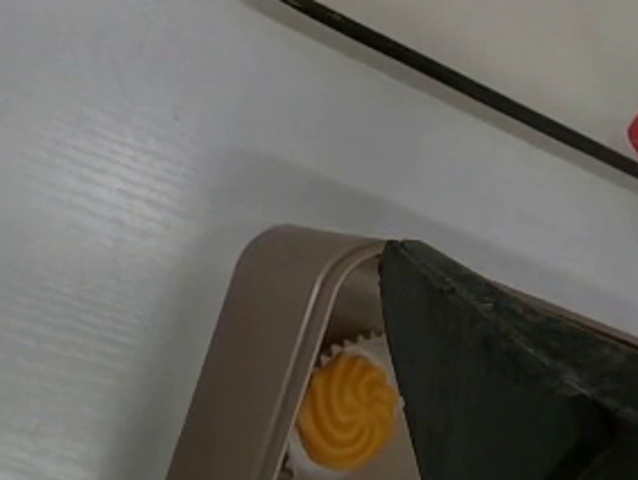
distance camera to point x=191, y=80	11.7 inches.
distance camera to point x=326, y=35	12.7 inches.
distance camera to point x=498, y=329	4.3 inches.
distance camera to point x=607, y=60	15.6 inches.
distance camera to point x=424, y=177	13.9 inches.
